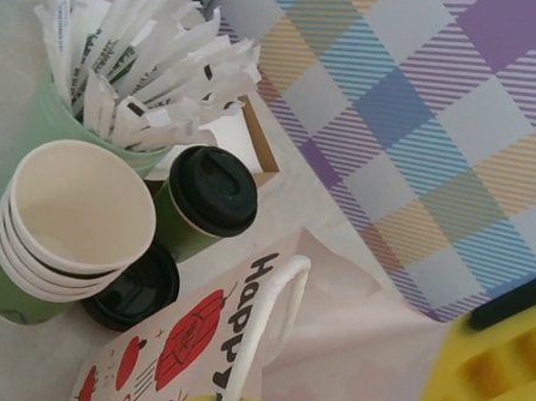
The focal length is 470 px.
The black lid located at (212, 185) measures 8.6 centimetres across.
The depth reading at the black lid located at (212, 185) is 40.2 centimetres.
